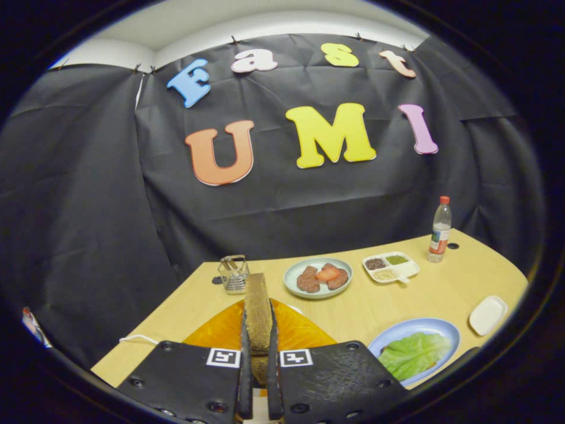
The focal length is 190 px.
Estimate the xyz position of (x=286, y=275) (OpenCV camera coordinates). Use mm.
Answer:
(14, 224, 553)

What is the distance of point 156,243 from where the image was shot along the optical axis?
0.723 meters

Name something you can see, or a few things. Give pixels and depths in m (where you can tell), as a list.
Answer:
- pale green plate [296, 285]: 0.508 m
- bottle [440, 229]
- divided white dish [391, 267]: 0.490 m
- small white dish [488, 315]
- green lettuce leaf [414, 353]
- blue plate [437, 327]

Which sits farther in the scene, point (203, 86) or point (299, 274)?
point (203, 86)

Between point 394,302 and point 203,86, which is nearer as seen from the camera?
point 394,302

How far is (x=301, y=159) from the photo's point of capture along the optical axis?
0.765m

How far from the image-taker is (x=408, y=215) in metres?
0.783

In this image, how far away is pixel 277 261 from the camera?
28.31 inches

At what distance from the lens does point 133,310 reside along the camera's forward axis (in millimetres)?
495

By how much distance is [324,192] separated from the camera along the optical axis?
30.98 inches

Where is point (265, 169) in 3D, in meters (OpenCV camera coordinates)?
(-0.071, -0.203, 0.778)

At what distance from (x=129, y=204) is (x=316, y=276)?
797 millimetres

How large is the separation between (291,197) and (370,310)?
580 millimetres

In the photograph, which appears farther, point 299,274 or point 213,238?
point 213,238

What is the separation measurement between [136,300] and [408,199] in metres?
1.345

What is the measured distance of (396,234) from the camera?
0.807 metres

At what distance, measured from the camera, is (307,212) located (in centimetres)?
80.3

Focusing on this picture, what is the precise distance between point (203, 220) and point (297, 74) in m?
0.928
